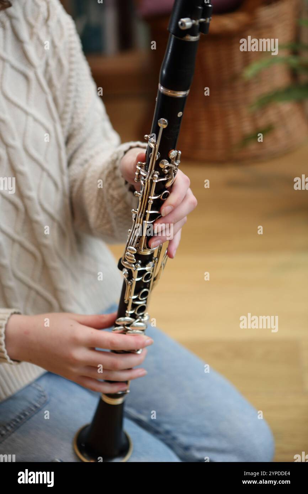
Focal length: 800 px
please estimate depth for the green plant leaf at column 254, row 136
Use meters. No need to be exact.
1.7 m
